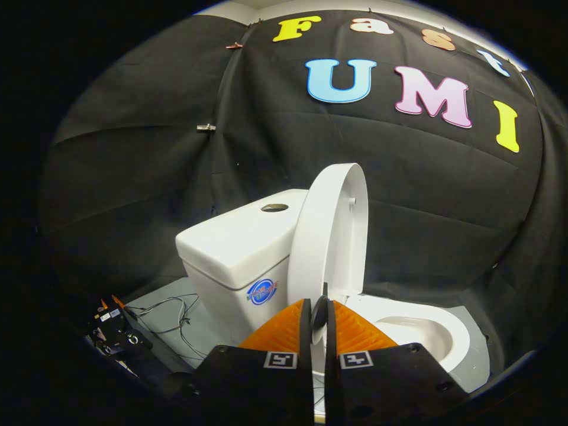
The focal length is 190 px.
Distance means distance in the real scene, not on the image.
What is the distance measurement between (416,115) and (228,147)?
885mm

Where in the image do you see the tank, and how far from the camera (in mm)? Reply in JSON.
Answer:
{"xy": [231, 248], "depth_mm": 172}

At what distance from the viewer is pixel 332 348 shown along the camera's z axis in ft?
0.228

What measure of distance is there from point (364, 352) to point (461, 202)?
0.821m

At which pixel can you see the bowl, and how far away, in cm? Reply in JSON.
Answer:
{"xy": [439, 337], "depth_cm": 27.0}

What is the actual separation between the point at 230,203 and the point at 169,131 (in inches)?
22.22

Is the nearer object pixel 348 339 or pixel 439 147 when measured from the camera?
pixel 348 339

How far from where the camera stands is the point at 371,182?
68.9cm

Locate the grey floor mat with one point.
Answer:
[165, 314]

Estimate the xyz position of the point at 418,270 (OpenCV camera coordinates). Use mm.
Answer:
(609, 304, 700)

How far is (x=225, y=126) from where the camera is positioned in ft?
2.939

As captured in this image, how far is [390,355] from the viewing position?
0.165ft

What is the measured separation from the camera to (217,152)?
3.106 ft

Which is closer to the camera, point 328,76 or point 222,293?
point 222,293

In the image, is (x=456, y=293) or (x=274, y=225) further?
(x=456, y=293)

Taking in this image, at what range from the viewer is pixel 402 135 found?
22.57 inches

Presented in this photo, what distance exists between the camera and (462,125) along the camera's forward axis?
431 millimetres

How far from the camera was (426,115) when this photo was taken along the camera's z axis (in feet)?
1.645

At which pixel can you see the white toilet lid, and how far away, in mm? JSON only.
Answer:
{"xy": [320, 236], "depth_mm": 133}

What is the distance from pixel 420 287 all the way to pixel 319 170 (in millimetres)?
816

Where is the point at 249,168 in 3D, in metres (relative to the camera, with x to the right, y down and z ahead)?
(-0.176, -0.247, 0.928)
